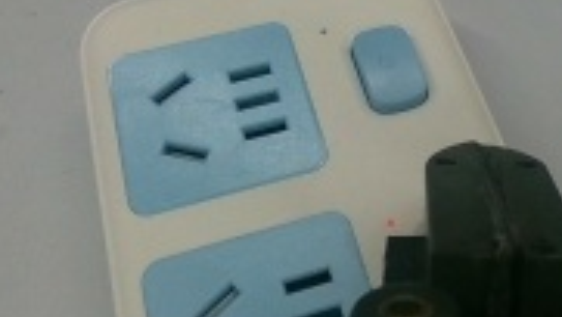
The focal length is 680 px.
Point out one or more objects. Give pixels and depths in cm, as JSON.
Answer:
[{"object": "small blue switch", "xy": [389, 69], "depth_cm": 12.5}]

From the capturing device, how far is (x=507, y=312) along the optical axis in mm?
74

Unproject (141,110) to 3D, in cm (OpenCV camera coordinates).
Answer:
(-2.4, -0.9, 12.9)

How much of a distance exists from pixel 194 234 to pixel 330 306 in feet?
0.085

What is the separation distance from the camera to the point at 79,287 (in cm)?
14.5

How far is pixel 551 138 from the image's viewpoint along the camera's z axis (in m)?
0.148

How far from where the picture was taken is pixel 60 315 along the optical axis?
14.3 centimetres

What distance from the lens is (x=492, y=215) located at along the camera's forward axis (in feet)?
0.263

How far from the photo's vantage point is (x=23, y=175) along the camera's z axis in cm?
16.0

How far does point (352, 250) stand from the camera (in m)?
0.111

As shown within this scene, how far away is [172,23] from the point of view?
0.138 metres

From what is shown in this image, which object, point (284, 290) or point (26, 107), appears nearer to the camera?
point (284, 290)

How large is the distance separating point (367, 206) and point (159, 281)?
0.115 ft

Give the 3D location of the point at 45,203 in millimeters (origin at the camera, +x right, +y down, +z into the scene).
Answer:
(-48, 10, 156)

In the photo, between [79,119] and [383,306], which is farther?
[79,119]

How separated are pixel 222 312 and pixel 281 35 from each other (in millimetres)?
54

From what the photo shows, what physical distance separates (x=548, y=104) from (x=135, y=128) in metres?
0.092

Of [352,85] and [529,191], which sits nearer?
[529,191]
